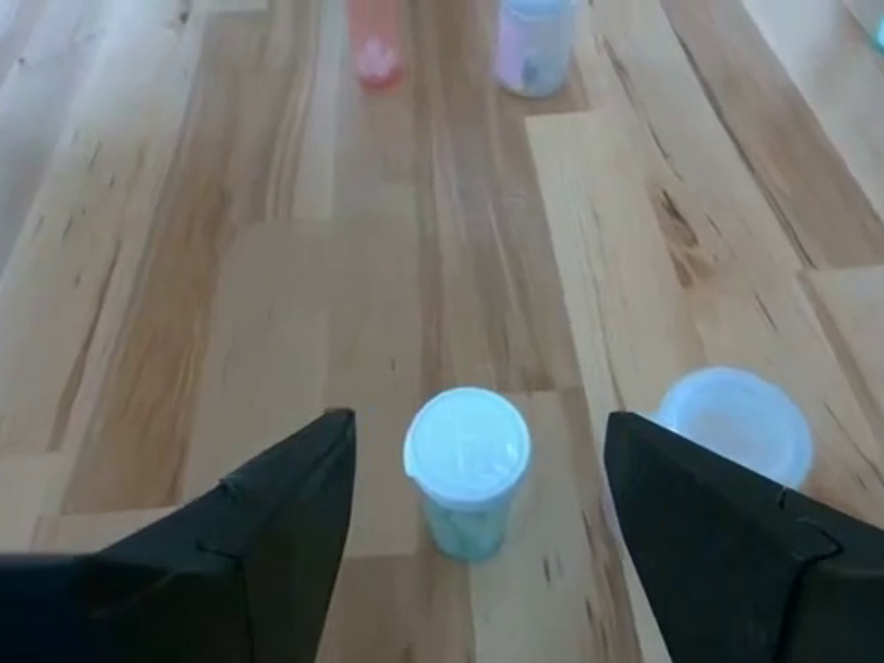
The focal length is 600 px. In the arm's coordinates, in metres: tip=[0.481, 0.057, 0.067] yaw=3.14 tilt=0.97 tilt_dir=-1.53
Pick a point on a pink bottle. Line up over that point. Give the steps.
Pink bottle: pixel (367, 48)
Going straight down, the gripper lands at: (493, 477)
Gap right in the picture: about -0.047 m
Gap up in the picture: about 0.229 m
Picture right, in the arm's axes = (cos(yaw), sin(yaw)) = (cos(3.14), sin(3.14)) = (-1.000, 0.002)
Picture up, in the arm's axes = (-sin(yaw), cos(yaw)) = (-0.002, -1.000)
Move = gap right * picture right + gap up * picture up = -0.047 * (-1.000, 0.002) + 0.229 * (-0.002, -1.000) = (0.047, -0.229) m
Target = tip + move = (0.481, 0.057) + (0.047, -0.229) = (0.528, -0.172) m
Distance to move = sqrt(0.047^2 + (-0.229)^2) = 0.234 m
Lined up already (within 0.02 m)? 0.234 >= 0.02, so no
